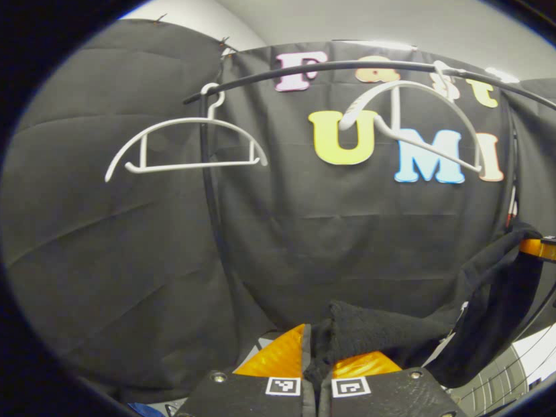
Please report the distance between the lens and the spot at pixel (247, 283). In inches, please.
47.9 in

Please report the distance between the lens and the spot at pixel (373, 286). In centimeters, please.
100.9 cm

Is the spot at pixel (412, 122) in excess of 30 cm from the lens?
yes

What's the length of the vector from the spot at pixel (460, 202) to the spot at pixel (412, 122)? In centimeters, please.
53.4 cm

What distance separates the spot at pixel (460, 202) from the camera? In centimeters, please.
80.4 cm

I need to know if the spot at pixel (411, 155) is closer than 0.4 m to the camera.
no

